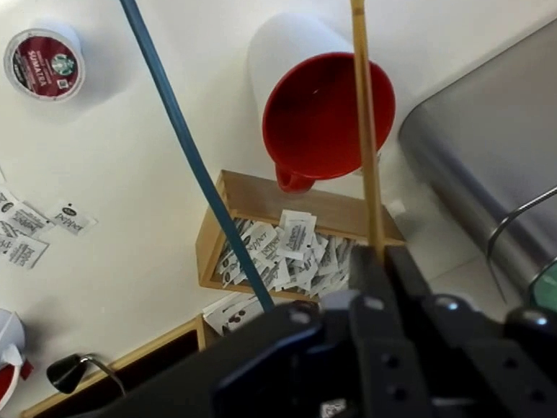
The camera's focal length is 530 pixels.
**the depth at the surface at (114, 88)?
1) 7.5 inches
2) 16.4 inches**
2

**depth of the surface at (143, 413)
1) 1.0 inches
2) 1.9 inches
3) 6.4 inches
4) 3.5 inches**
4

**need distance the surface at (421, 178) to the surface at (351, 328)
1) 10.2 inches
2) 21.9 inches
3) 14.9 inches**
3

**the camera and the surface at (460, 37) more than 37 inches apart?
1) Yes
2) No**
2

